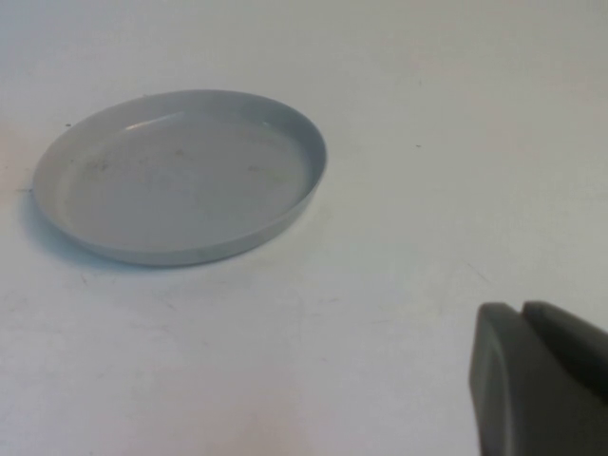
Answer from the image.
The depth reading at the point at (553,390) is 83 mm.
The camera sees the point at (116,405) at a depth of 268 mm.
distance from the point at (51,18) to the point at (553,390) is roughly 655 mm
